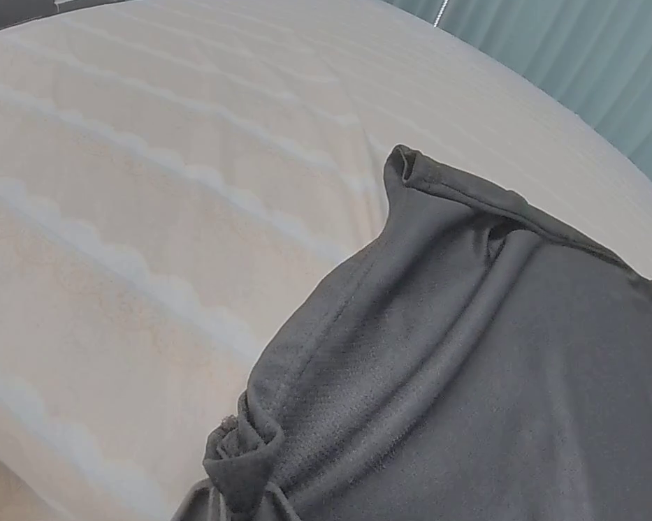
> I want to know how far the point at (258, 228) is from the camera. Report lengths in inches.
~7.6 inches
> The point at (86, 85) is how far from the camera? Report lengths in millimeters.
~232 millimeters
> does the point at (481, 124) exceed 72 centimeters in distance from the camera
no
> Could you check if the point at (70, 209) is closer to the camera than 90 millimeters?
no
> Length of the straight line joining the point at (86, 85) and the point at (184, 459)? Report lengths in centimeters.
~28.2 centimeters
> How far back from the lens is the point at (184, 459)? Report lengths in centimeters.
~11.1 centimeters
